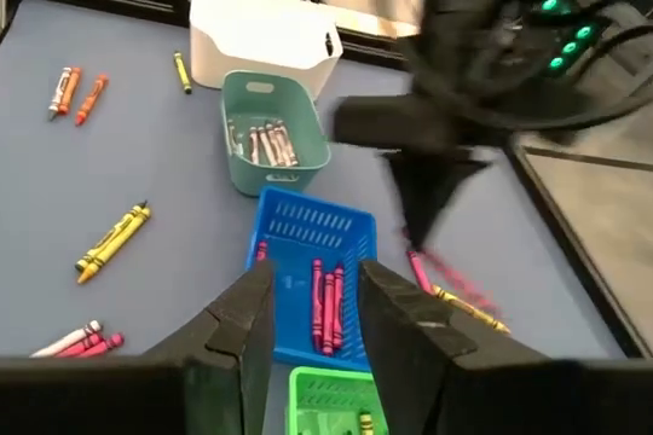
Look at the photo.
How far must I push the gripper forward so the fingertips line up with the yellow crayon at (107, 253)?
The yellow crayon at (107, 253) is 0.21 m ahead.
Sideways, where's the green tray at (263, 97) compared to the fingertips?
I'd say 0.03 m left.
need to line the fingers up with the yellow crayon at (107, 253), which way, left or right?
Easy: left.
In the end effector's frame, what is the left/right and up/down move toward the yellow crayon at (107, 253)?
You'd move 0.16 m left and 0.09 m down.
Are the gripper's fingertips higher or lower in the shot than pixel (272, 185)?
The gripper's fingertips are lower in the shot.
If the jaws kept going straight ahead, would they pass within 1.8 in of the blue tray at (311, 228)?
no
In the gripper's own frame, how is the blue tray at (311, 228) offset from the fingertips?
Move the gripper 0.02 m right, 0.09 m down and 0.26 m forward.
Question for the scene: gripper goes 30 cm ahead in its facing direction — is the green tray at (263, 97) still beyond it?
yes
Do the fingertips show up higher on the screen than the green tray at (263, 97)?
No.
